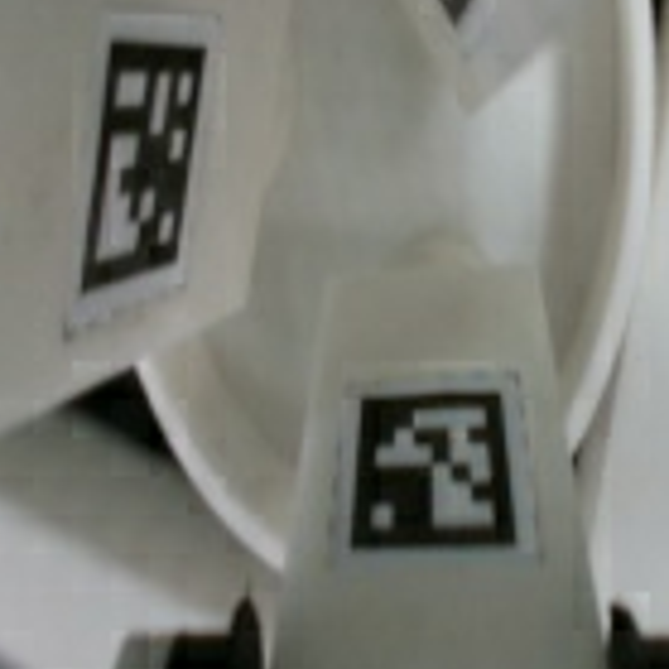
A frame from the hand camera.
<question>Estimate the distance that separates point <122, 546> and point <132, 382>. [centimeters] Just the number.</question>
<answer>2.6</answer>
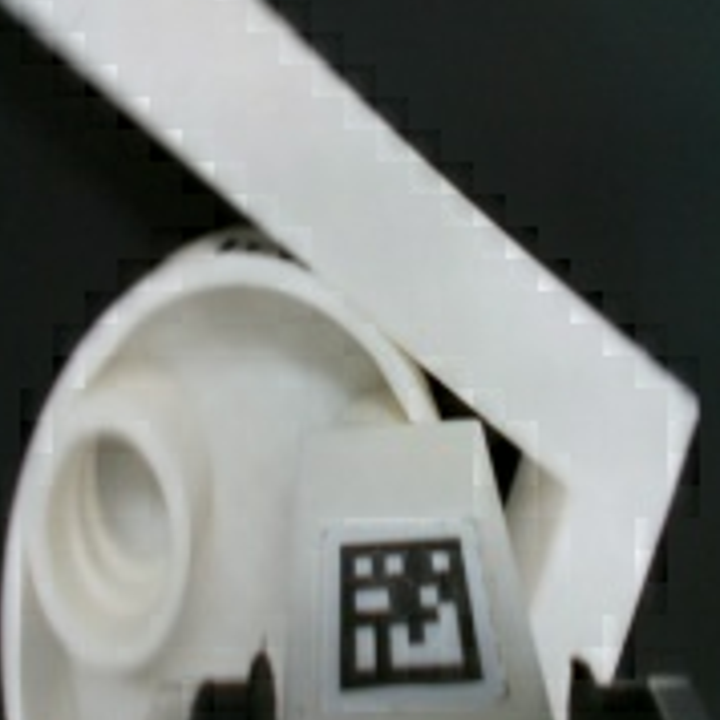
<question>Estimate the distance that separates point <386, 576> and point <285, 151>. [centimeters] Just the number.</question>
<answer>5.7</answer>
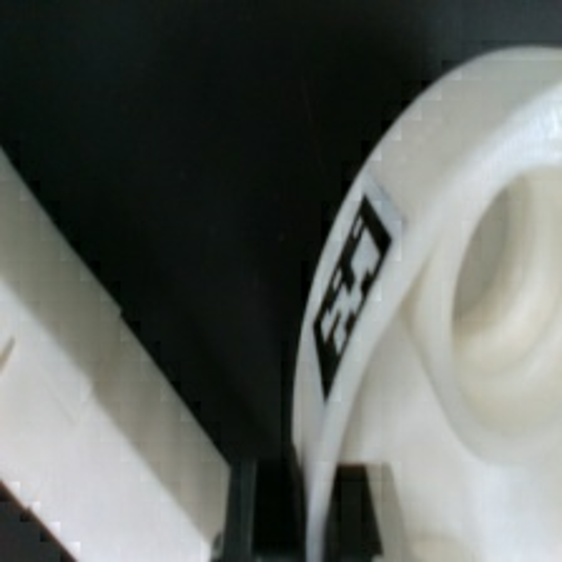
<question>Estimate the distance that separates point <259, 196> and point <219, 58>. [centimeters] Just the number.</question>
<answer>2.4</answer>
